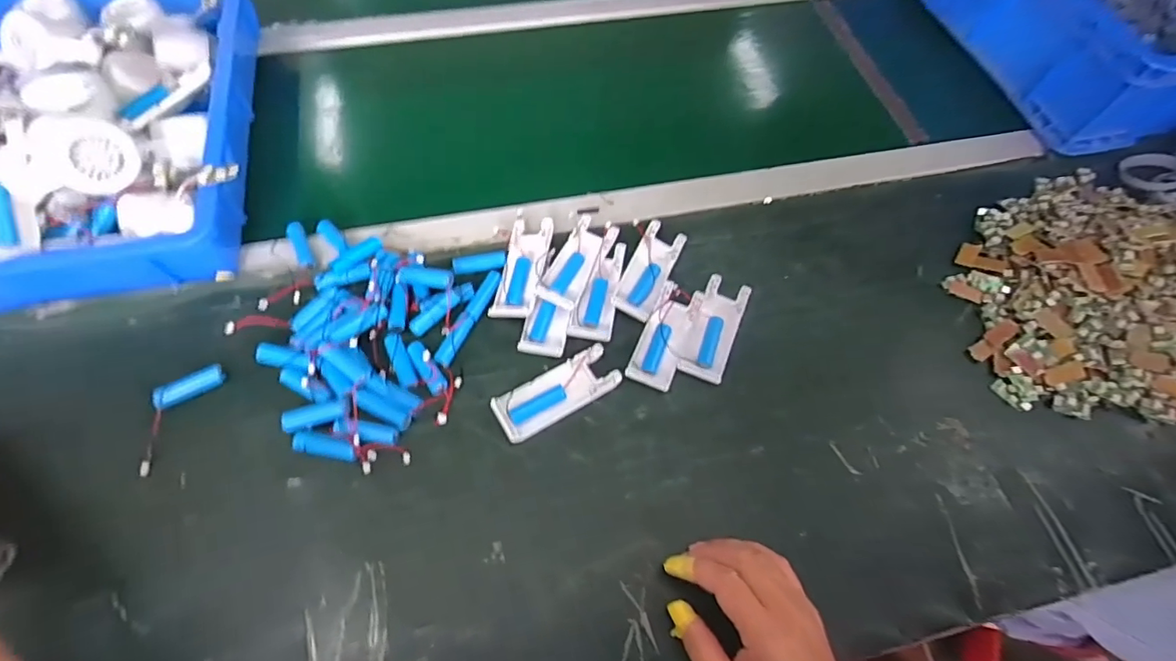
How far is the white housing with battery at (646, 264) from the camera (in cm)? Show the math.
Opposite edges: (681, 233), (635, 319)
Physical span ~ 9.2 cm
Span in the image = sqrt((681 - 635)**2 + (319 - 233)**2) = 98 px
Focal length ~ 530 px
Distance = focal length * physical span / span in the image = 530 * 9.2 / 98 = 49.8 cm
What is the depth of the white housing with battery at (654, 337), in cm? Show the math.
Opposite edges: (677, 286), (635, 381)
Physical span ~ 9.3 cm
Span in the image = sqrt((677 - 635)**2 + (381 - 286)**2) = 104 px
Distance = focal length * physical span / span in the image = 530 * 9.3 / 104 = 47.4 cm
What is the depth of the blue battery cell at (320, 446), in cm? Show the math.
Opposite edges: (291, 440), (354, 452)
Physical span ~ 5.0 cm
Span in the image = sqrt((354 - 291)**2 + (452 - 440)**2) = 64 px
Distance = focal length * physical span / span in the image = 530 * 5.0 / 64 = 41.4 cm
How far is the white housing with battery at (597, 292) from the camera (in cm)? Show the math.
Opposite edges: (610, 226), (588, 340)
Physical span ~ 10.9 cm
Span in the image = sqrt((610 - 588)**2 + (340 - 226)**2) = 116 px
Distance = focal length * physical span / span in the image = 530 * 10.9 / 116 = 49.8 cm
